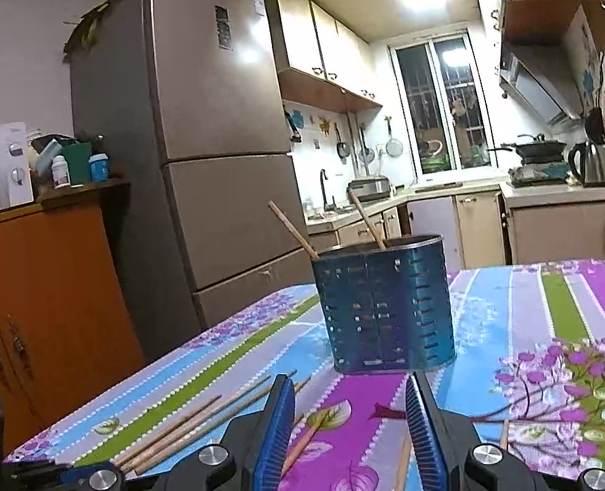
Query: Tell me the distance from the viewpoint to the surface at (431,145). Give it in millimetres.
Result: ~3390 millimetres
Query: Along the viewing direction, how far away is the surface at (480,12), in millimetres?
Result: ~2617 millimetres
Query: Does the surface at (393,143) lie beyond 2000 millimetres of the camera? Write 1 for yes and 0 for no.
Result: 1
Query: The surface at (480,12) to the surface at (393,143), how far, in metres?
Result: ~1.530 metres
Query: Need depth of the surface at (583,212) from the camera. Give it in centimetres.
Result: ~123.3 centimetres
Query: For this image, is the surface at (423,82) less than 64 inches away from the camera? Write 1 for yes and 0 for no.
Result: 0
